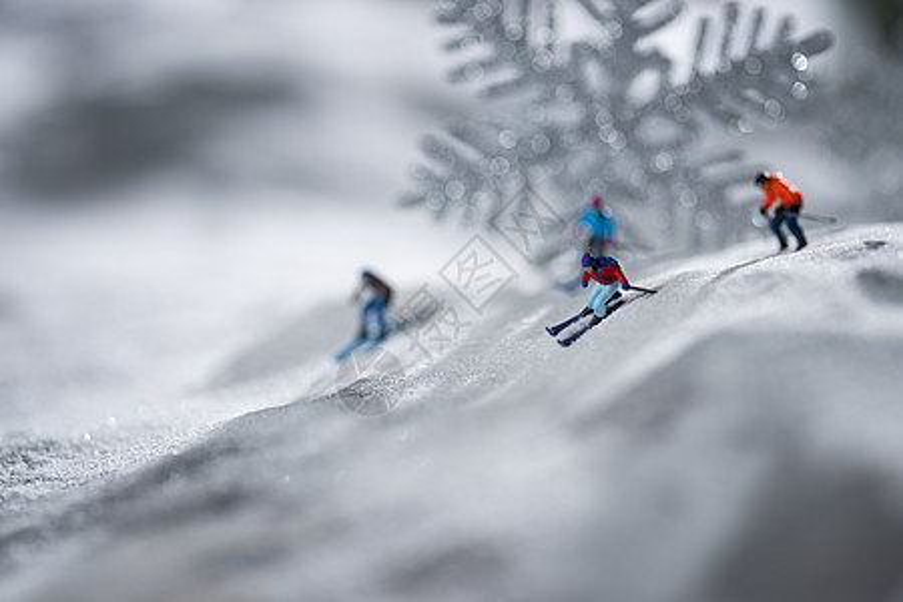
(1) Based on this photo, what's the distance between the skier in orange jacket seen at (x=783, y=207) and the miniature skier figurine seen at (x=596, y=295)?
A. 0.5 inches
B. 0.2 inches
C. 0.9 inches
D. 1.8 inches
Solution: D.
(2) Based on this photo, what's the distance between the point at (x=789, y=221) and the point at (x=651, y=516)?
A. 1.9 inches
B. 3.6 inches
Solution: B.
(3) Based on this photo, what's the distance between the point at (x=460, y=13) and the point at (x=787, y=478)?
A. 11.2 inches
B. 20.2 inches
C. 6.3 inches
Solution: C.
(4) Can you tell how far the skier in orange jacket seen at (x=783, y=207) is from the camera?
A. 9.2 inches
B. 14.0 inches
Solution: A.
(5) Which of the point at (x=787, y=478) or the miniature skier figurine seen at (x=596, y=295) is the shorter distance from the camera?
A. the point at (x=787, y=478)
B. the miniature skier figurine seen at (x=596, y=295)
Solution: A.
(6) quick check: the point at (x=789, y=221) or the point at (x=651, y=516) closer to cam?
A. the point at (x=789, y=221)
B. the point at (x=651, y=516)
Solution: B.
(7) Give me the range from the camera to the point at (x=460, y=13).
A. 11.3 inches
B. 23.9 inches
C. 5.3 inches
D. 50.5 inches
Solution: A.
